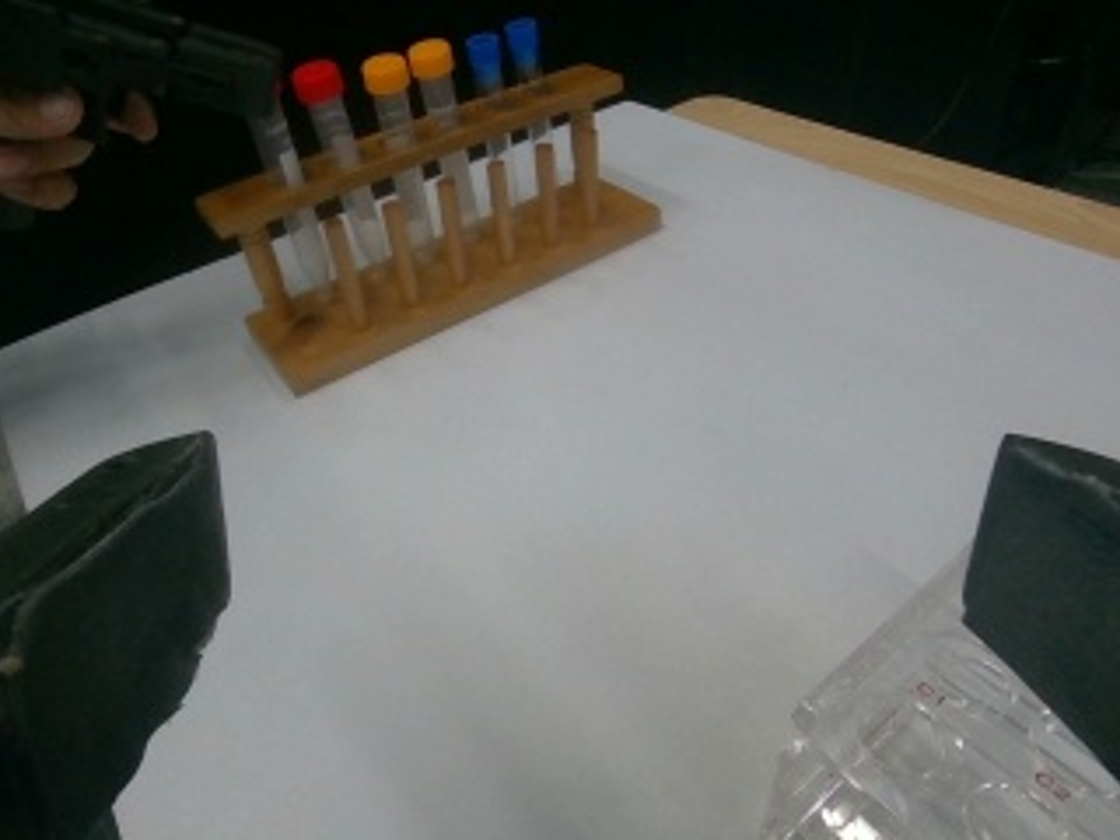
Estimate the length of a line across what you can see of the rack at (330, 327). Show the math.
Physical size ≈ 20.2 cm
Edge pixels: (261, 290), (596, 156)
Size in the image = √((596 - 261)² + (290 - 156)²) = 361 px
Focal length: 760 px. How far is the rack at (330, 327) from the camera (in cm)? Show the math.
Depth = focal length × physical size / size in the image = 760 × 20.2 / 361 = 42.5 cm
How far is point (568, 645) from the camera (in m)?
0.257
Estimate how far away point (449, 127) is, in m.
0.388
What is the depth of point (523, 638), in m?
0.261
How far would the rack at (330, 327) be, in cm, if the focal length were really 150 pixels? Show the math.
Depth = focal length × physical size / size in the image = 150 × 20.2 / 361 = 8.4 cm
